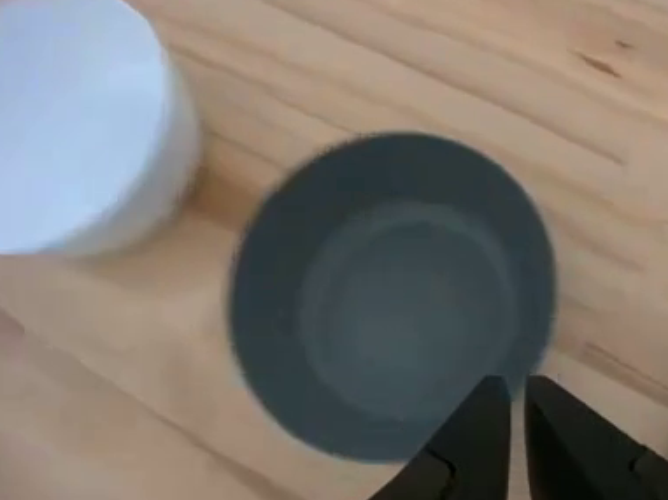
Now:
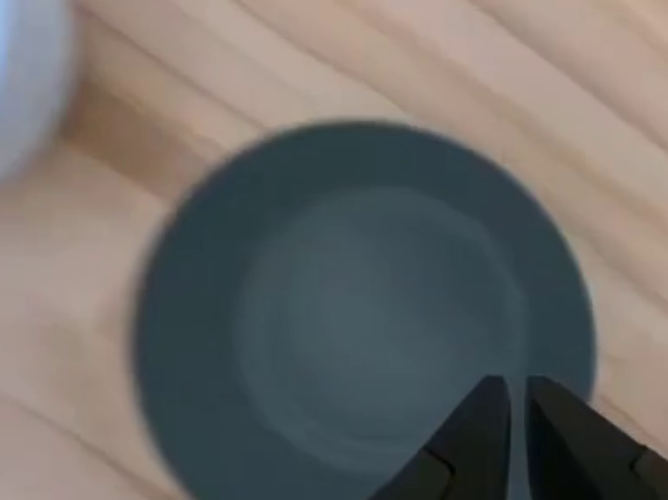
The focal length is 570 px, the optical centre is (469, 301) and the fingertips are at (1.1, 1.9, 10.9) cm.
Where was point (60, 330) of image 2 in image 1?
[171, 343]
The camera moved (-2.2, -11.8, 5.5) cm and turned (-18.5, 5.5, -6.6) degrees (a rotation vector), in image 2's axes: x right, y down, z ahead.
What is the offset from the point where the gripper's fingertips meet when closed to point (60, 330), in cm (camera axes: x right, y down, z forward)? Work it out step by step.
In image 1: (171, 343)
Lens distortion: small
Without the rotation = (171, 343) rotated by (18.5, -5.5, 6.6) degrees = (91, 111)
Disparity in y = 111 - 330 = -219 px
Pixels from centre = 111 - 301 = -190 px
Depth = (focal length × move down - pixels from centre × move ahead) / disparity = (570 × (-11.8) - (-190) × 5.5) / (-219) = (-6726 - (-1045)) / (-219) = -5681 / (-219) = 25.9 cm
Right of the camera ≈ -18.8 cm
Down from the camera ≈ 1.4 cm
From the fingertips = (right, down, depth) - fingertips = (-18.8, 1.4, 25.9) - (1.1, 1.9, 10.9) = (-19.9, -0.5, 15.0) cm
If I closed now, would that point be between the fingertips? no
